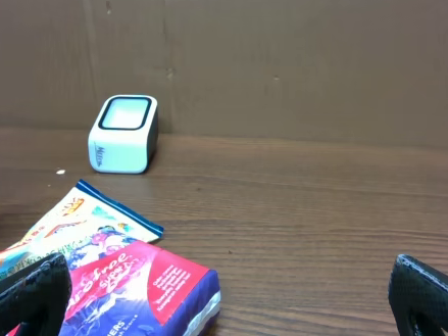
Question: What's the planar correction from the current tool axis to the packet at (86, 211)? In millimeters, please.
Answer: left by 153, down by 135

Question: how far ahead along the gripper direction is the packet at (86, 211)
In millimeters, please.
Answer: 222

